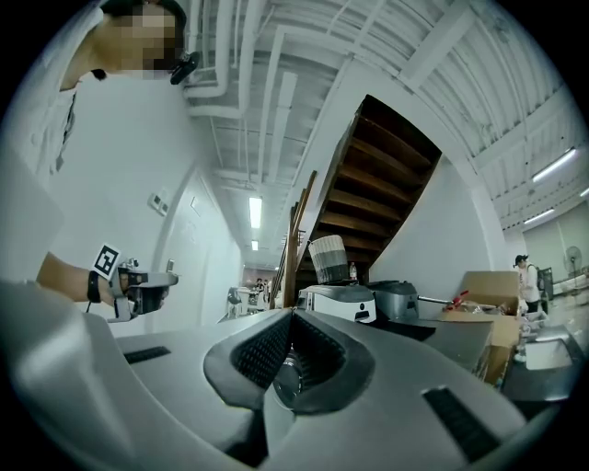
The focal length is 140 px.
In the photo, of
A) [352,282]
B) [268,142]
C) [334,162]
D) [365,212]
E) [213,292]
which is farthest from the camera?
[213,292]

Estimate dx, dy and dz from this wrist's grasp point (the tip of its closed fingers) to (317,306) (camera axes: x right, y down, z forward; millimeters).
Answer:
(196, 495, 950)

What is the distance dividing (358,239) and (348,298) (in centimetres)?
113.6

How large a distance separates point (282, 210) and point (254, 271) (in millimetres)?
2236

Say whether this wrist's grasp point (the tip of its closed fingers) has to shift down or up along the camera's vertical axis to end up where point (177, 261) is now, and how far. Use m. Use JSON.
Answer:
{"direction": "down", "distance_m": 0.161}

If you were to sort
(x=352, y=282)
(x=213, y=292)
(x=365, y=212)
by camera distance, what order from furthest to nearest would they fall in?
(x=213, y=292), (x=365, y=212), (x=352, y=282)

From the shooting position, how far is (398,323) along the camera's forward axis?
584mm

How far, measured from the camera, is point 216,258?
2.28 m

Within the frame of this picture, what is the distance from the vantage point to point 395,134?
1.07 m

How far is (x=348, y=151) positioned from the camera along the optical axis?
1117mm

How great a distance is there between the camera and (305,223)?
2055mm

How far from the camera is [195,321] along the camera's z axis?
145.3cm

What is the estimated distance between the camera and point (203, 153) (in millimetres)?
1225

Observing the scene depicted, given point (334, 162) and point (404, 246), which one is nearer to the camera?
point (334, 162)

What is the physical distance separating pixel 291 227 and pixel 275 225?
1.40 m

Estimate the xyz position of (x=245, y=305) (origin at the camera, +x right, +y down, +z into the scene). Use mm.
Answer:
(-1417, 1910, 3647)

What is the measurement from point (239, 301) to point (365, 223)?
11.813ft

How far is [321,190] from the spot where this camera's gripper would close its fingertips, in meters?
1.49

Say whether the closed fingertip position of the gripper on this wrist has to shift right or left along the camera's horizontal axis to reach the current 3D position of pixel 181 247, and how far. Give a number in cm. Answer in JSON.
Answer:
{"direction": "left", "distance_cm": 111.6}

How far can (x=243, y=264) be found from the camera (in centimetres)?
402.1

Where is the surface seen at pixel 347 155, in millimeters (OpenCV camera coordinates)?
(504, -799, 1166)

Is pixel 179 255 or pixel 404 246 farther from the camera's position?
pixel 404 246

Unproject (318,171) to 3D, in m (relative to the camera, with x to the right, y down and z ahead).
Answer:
(0.288, -0.810, 1.548)

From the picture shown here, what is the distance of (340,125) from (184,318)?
250.8 cm

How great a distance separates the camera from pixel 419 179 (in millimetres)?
1305

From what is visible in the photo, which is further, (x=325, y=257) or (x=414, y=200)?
(x=414, y=200)

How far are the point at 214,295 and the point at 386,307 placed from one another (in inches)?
106.36
